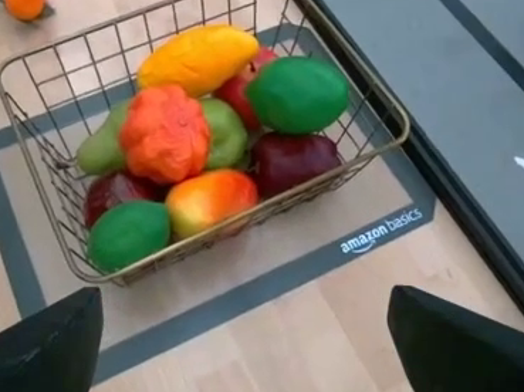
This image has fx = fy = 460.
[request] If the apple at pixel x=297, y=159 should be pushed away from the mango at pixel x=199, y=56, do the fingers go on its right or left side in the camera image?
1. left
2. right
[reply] 1
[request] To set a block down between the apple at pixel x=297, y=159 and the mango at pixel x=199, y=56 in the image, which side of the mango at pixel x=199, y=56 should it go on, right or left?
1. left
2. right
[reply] 2
